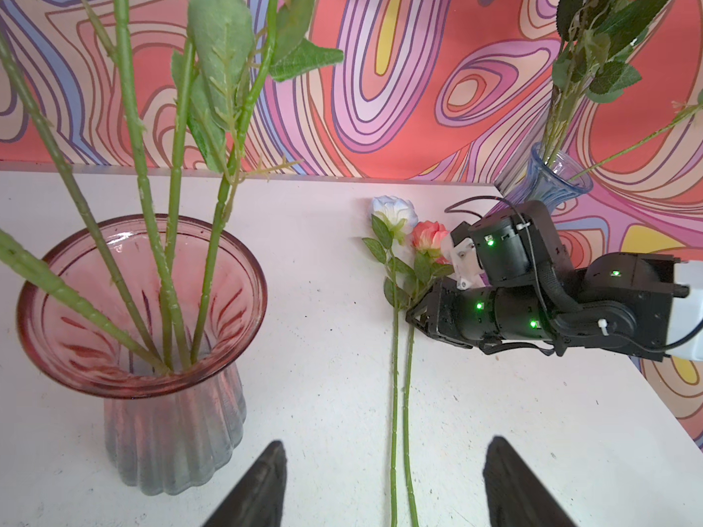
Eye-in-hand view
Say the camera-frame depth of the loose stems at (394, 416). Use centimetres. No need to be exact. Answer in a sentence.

The loose stems at (394, 416) has a depth from the camera of 38 centimetres.

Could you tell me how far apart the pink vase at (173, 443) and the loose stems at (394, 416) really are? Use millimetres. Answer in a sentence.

The loose stems at (394, 416) lies at a distance from the pink vase at (173, 443) of about 235 millimetres.

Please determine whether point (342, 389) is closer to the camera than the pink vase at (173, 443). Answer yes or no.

No.

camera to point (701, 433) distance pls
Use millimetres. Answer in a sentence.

Seen from the camera, point (701, 433) lies at a depth of 536 millimetres.

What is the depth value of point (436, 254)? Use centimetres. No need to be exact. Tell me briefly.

Point (436, 254) appears at a camera distance of 54 centimetres.

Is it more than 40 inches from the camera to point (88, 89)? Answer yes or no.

No.

